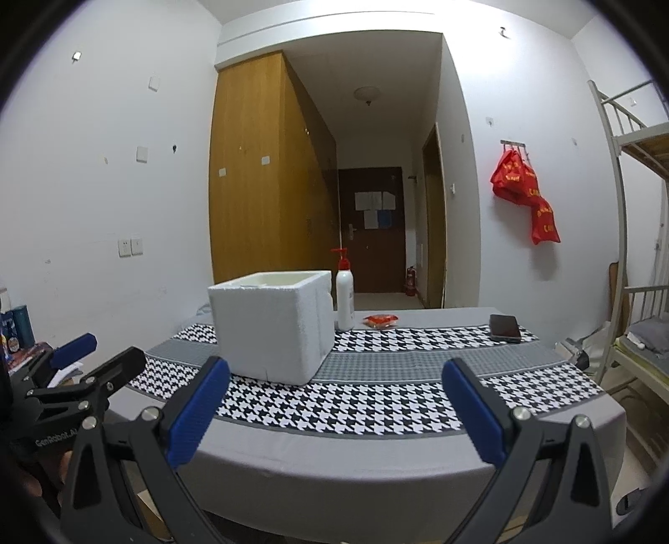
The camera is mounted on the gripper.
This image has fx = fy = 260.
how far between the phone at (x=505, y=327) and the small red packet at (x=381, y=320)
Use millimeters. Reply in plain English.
From the phone at (x=505, y=327) to the small red packet at (x=381, y=320) it is 313 mm.
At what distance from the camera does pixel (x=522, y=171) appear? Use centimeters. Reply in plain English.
In this image, the depth of pixel (x=522, y=171) is roughly 109.4 cm.
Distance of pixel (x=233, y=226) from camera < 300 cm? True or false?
True.
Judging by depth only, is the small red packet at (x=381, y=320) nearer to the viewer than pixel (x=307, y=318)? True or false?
False.
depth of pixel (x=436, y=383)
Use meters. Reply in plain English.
The estimated depth of pixel (x=436, y=383) from the camera is 0.364 m.
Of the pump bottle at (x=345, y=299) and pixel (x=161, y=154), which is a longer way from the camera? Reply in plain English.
Seen from the camera, of the pump bottle at (x=345, y=299) and pixel (x=161, y=154) the further one is pixel (x=161, y=154).
